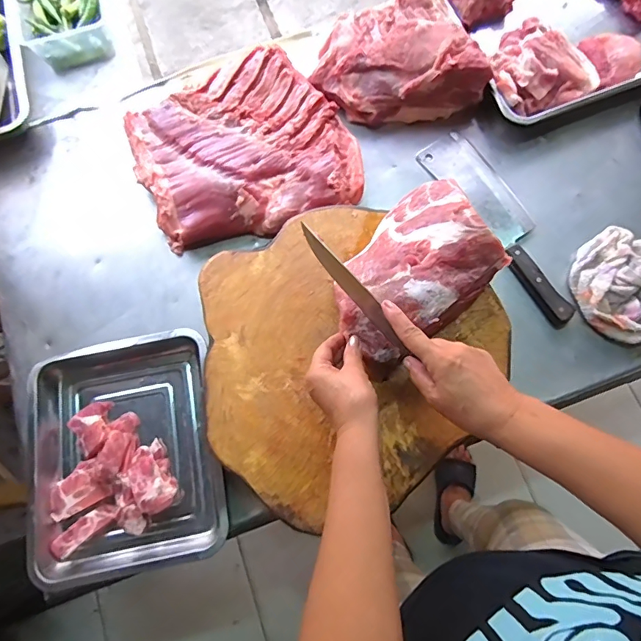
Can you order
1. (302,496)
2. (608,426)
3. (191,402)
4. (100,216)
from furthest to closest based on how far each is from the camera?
1. (608,426)
2. (100,216)
3. (191,402)
4. (302,496)

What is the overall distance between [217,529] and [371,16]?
85.2 cm

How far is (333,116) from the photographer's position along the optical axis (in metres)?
0.736

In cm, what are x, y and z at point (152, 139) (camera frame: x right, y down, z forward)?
(-27.5, -29.6, 72.9)

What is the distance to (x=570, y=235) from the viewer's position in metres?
0.718

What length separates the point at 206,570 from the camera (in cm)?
119.9

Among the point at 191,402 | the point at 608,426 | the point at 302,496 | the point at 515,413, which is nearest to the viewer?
the point at 515,413

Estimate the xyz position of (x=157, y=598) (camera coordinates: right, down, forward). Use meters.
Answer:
(-0.425, 0.726, 1.187)

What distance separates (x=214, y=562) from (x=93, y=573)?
678 mm

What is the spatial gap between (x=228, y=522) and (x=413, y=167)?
61.2cm

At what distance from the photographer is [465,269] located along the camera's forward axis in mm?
533

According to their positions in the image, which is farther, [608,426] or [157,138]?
[608,426]

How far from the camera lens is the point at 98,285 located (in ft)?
2.349

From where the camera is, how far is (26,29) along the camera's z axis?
0.792 metres

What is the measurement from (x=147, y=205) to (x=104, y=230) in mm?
81

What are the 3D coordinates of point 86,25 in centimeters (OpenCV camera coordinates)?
(-41.8, -52.8, 79.2)

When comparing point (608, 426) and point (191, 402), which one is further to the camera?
point (608, 426)

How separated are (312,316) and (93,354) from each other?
1.109 ft

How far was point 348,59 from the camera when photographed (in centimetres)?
72.3

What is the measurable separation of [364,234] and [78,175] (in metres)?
0.521

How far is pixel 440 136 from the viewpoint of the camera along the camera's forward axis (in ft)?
2.523

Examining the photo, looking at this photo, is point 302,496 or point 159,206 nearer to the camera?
point 302,496

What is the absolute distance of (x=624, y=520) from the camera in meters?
0.356
